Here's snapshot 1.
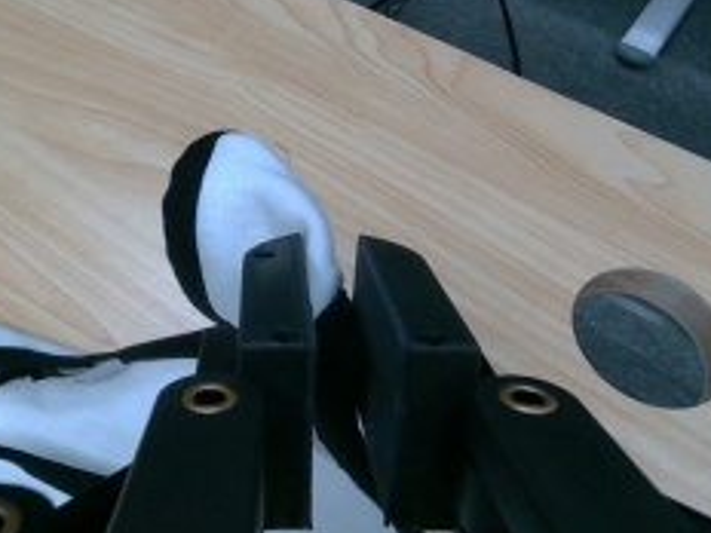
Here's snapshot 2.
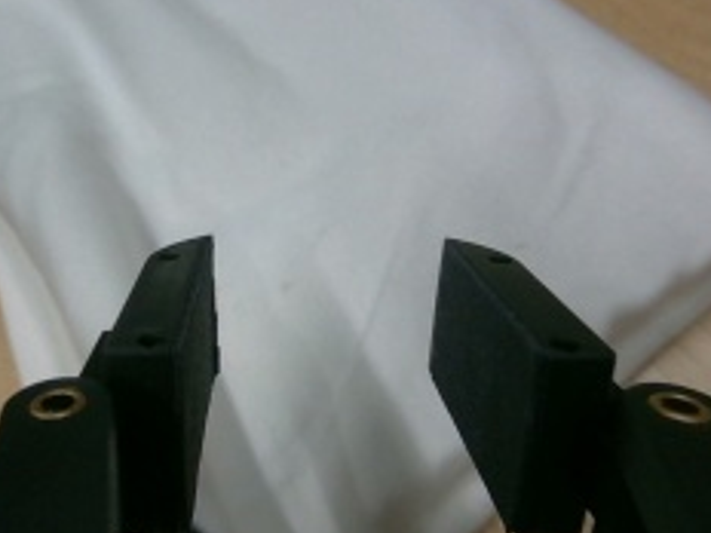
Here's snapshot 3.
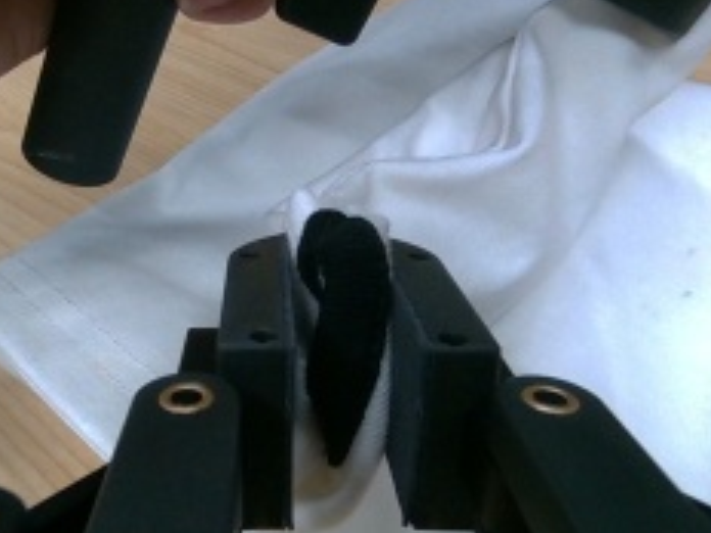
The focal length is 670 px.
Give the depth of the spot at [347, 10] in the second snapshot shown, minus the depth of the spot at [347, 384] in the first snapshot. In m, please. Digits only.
0.122
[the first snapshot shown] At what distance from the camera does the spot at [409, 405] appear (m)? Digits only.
0.078
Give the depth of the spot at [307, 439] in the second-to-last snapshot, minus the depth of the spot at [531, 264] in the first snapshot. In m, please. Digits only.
-0.097
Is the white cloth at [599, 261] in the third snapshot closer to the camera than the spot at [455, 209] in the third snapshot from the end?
yes
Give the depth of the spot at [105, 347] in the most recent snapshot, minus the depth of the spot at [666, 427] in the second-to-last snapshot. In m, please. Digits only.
0.102
